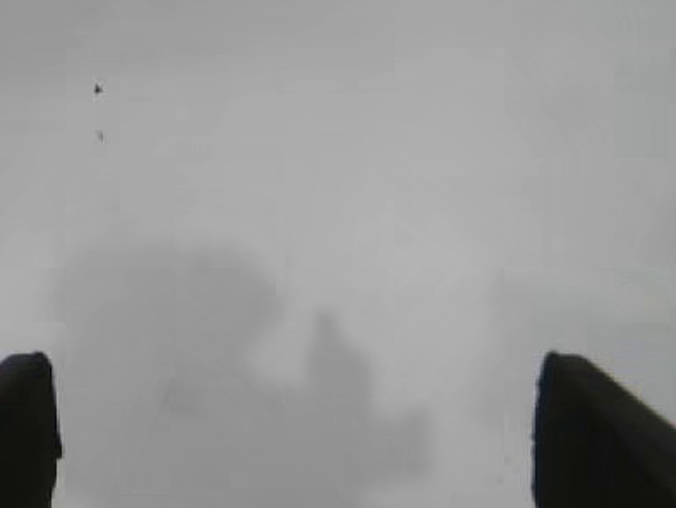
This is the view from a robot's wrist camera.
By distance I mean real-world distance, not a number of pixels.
Calculate the distance from the point at (328, 361) to the point at (42, 498).
Approximately 24.6 cm.
ok so the point at (42, 498) and the point at (479, 151), which one is further away from the camera in this shot
The point at (479, 151).
How much distance separates the camera from the point at (344, 354)?
Approximately 36.0 cm.
